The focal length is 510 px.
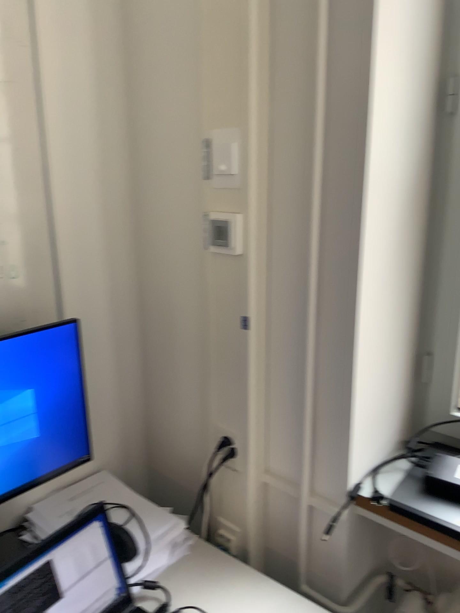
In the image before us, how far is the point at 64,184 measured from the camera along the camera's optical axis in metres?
1.18

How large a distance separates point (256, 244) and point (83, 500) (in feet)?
2.53

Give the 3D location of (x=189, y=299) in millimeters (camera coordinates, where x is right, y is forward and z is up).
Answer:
(-101, 1292, 1)

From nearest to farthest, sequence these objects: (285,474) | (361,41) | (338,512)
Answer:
1. (361,41)
2. (338,512)
3. (285,474)

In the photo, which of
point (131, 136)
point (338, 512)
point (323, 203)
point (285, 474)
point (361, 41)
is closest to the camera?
point (361, 41)

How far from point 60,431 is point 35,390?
11cm

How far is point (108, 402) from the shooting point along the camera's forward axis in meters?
1.40

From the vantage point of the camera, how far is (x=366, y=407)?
3.49 ft

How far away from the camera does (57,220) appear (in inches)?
46.2

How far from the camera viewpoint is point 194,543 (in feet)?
3.88

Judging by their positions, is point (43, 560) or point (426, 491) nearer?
point (43, 560)

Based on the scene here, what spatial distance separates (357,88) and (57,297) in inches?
31.0

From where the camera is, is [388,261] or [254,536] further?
[254,536]

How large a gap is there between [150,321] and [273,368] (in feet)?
1.41

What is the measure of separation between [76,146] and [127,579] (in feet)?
3.15

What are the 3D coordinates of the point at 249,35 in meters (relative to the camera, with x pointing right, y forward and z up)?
(0.04, 0.95, 0.49)

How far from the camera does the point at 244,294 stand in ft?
3.53

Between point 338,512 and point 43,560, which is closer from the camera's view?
point 43,560

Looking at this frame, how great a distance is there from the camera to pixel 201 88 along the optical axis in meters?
1.11

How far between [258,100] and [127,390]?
2.82 ft

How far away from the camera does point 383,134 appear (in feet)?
3.05

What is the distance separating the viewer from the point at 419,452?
3.72 ft

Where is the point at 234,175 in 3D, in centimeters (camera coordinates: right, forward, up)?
(1, 103, 25)
